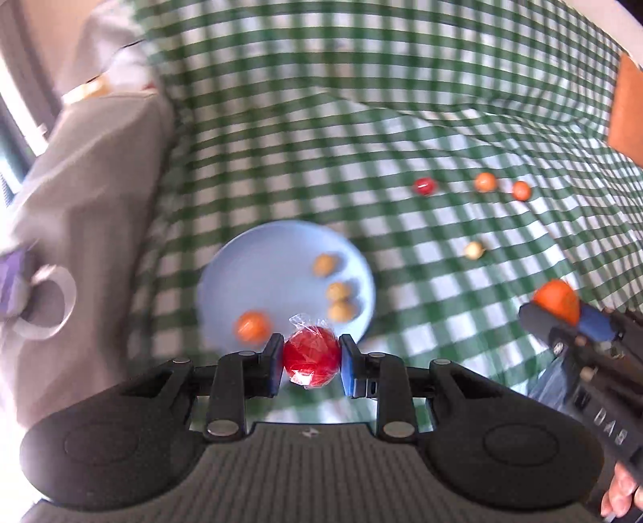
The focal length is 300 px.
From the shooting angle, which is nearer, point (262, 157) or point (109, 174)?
point (109, 174)

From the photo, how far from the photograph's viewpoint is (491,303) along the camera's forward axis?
1.145ft

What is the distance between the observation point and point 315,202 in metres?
0.436

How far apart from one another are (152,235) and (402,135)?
1.553ft

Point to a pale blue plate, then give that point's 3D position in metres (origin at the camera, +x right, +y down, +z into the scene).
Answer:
(261, 261), at (-0.066, -0.009, 0.369)

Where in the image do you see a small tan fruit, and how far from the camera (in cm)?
(474, 250), 37.7 cm

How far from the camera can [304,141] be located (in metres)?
0.507

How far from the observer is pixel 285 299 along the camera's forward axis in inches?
13.66

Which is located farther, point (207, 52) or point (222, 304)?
point (207, 52)

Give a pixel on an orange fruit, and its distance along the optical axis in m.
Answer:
(253, 326), 0.297 m

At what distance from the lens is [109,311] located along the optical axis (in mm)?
257

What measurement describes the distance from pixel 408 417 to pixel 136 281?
37.0 centimetres

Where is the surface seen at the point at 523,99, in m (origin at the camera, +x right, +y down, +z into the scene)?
(0.557, -0.448, 0.550)

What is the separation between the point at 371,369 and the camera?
10.3 cm

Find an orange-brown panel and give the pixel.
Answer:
[624, 108]

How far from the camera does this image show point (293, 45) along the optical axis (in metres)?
0.468

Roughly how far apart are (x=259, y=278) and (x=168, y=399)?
293 millimetres

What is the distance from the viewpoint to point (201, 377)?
0.092m

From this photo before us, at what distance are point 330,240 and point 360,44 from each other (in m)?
0.436

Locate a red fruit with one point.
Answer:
[425,186]

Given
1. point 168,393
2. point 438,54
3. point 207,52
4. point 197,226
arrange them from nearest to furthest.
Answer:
point 168,393
point 197,226
point 207,52
point 438,54

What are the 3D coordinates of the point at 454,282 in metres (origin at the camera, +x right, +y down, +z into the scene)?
(0.186, 0.019, 0.366)
